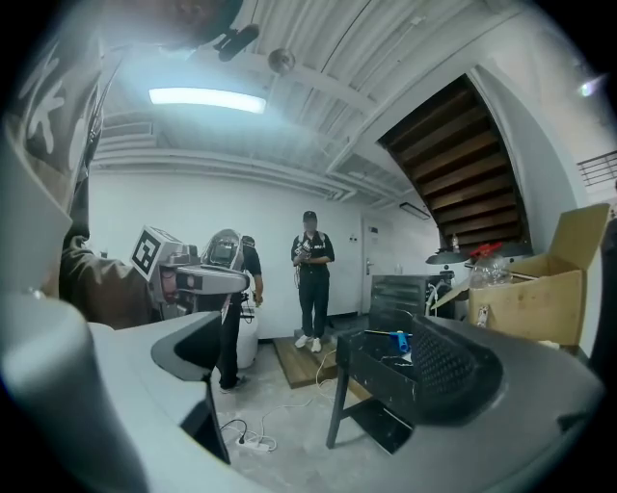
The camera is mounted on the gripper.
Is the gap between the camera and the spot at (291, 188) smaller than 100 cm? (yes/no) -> No
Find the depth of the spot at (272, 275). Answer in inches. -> It's 83.5 in away.
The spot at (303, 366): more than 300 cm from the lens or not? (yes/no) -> No
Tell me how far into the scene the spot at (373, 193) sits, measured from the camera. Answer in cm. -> The spot at (373, 193) sits about 261.3 cm away.
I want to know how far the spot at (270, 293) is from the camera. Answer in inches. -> The spot at (270, 293) sits about 81.3 in away.
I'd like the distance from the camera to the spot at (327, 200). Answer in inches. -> 105.7 in, roughly.
